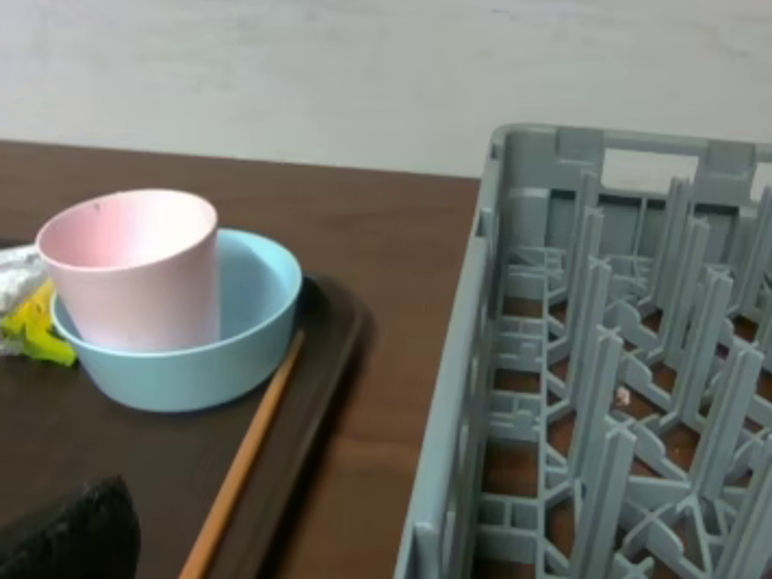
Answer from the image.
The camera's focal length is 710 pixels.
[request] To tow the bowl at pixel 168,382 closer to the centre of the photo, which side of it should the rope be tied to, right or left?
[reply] right
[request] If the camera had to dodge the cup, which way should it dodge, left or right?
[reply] right
